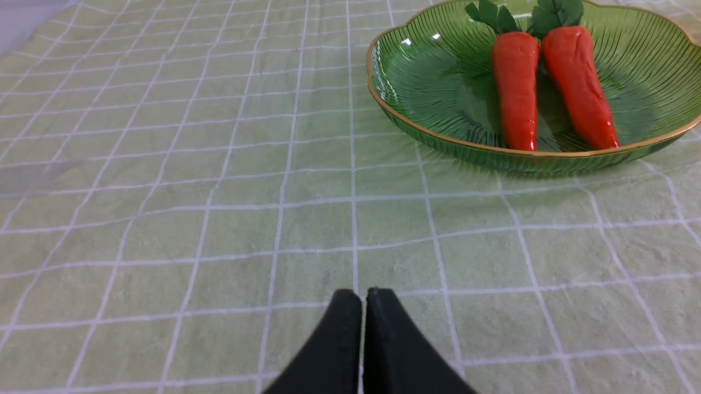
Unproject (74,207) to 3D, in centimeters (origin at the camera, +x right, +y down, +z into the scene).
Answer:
(-19.3, 0.3, 34.5)

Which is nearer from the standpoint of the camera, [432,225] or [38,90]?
[432,225]

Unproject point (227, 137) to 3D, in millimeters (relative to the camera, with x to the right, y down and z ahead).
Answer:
(-101, -52, 395)

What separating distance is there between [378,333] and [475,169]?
0.26 metres

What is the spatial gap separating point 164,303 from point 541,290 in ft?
0.67

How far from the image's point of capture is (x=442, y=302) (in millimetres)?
261

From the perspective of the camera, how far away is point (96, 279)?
29.4 centimetres

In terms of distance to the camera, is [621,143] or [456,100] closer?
[621,143]

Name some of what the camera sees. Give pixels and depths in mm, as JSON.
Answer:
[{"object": "green plate", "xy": [416, 82], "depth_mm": 418}]

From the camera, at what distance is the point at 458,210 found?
1.018 feet

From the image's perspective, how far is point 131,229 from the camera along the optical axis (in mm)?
324

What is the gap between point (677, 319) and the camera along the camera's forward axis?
24.3 centimetres

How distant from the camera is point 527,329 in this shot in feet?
0.81

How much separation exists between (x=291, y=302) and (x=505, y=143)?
0.19 meters

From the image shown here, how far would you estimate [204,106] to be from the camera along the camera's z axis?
0.43 m

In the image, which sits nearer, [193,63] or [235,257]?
[235,257]

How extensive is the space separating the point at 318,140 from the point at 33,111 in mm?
271

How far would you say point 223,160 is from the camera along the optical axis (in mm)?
371
